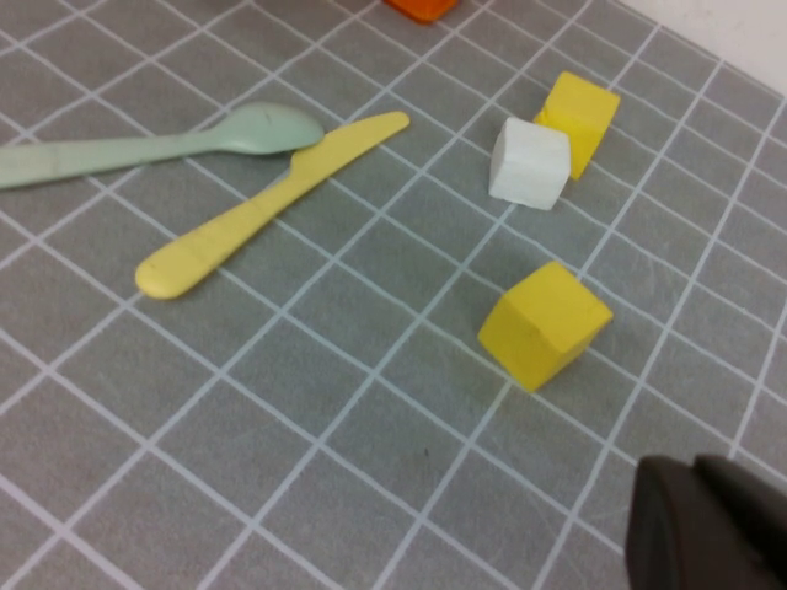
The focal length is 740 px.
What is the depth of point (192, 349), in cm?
30.1
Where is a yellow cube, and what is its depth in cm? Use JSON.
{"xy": [545, 326], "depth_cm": 30.4}
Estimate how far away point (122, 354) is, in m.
0.293
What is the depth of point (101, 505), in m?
0.261
